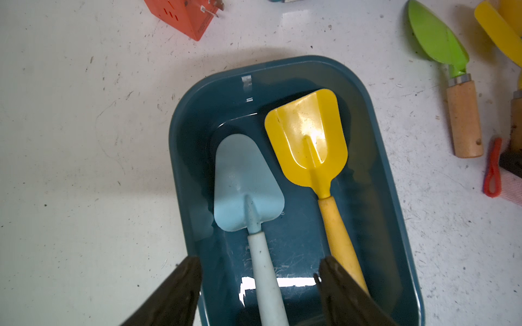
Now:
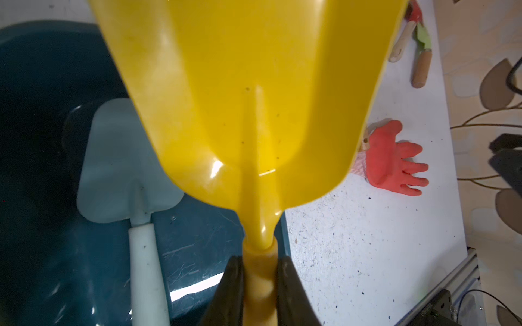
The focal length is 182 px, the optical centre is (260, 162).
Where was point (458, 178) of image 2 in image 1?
out of view
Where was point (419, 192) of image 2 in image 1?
out of view
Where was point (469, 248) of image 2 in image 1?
out of view
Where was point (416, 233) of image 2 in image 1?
out of view
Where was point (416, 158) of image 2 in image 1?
out of view
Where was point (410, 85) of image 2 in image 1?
out of view
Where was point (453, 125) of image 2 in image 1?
out of view
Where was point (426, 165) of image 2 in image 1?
out of view
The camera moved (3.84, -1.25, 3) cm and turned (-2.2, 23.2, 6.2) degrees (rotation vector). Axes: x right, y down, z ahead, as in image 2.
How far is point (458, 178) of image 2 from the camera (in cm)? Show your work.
Same point in image 1: out of view, so can't triangulate
Depth by eye ≈ 52.3 cm
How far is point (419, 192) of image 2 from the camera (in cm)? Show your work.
Same point in image 1: out of view, so can't triangulate
Depth by eye ≈ 34.6 cm
